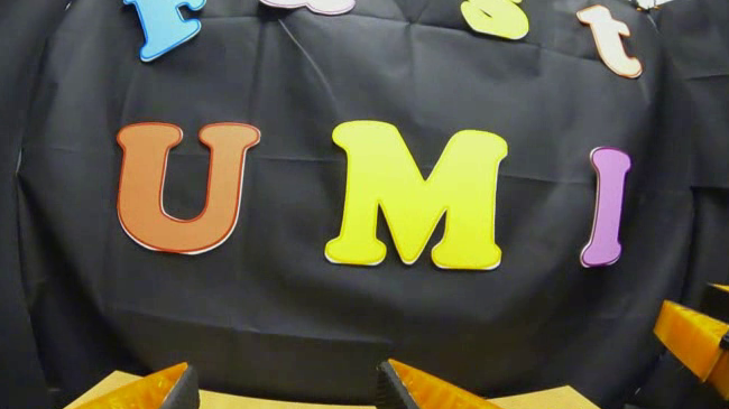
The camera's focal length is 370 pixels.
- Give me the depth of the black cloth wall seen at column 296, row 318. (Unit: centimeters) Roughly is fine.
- 64 cm.
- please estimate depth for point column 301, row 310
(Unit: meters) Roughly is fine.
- 0.64 m.
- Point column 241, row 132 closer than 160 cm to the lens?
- Yes.
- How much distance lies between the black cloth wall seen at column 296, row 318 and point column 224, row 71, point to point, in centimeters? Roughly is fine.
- 60 cm.
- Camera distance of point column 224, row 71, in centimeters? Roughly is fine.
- 68 cm.
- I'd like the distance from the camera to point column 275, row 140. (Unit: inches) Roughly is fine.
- 26 in.
